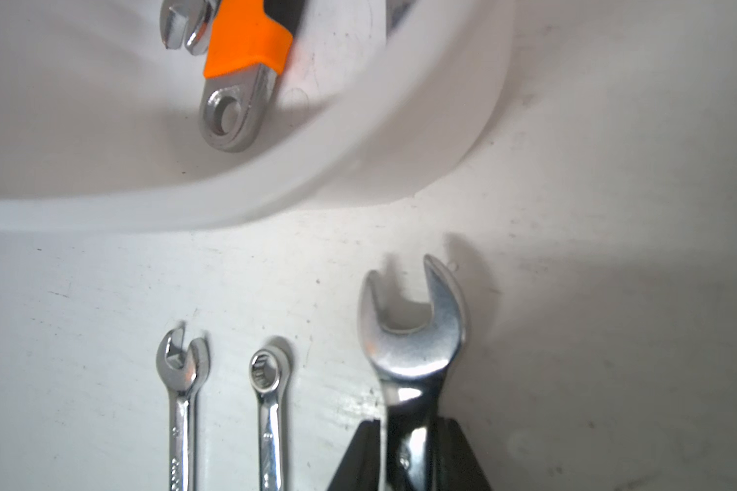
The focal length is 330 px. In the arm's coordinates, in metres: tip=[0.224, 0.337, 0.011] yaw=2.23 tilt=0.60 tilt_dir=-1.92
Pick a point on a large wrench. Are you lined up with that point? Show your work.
Large wrench: pixel (412, 334)
Going straight down, the gripper lands at: (403, 437)
Gap right in the picture ≈ 0.003 m
Gap up in the picture ≈ 0.029 m
Picture right, in the arm's axes = (cos(yaw), sin(yaw)) = (cos(2.23), sin(2.23)) = (-0.612, 0.790)
Picture up, in the arm's axes = (-sin(yaw), cos(yaw)) = (-0.790, -0.612)
Move = gap right * picture right + gap up * picture up = 0.003 * (-0.612, 0.790) + 0.029 * (-0.790, -0.612) = (-0.025, -0.015) m
Goal = tip + move = (0.224, 0.337) + (-0.025, -0.015) = (0.199, 0.322) m
Length of the move = sqrt((-0.025)^2 + (-0.015)^2) = 0.029 m
Lined up (within 0.02 m)? 0.029 >= 0.02, so no
